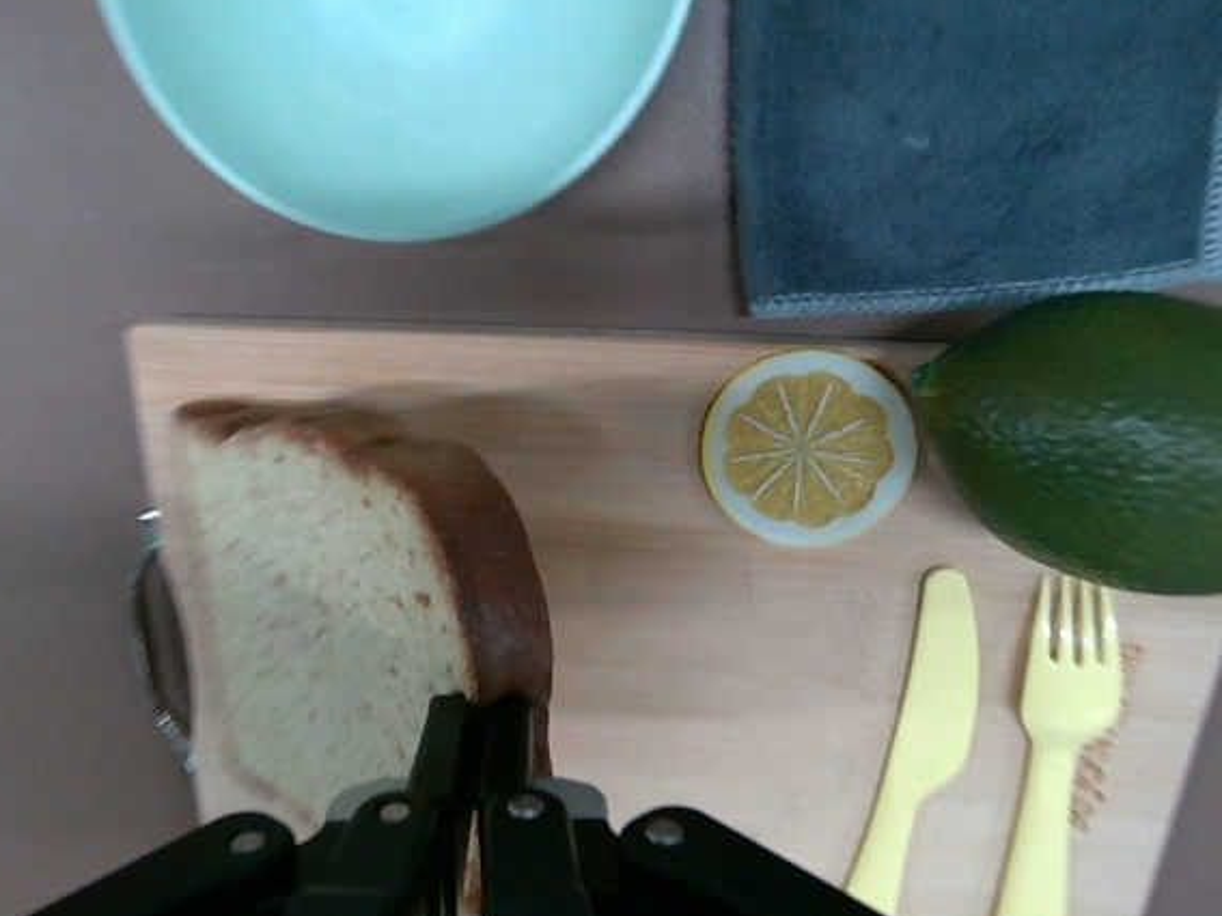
The width across the lemon slice at x=807, y=442 works out to 5.8cm.
Looking through the camera, the yellow knife is about 25.7cm away.
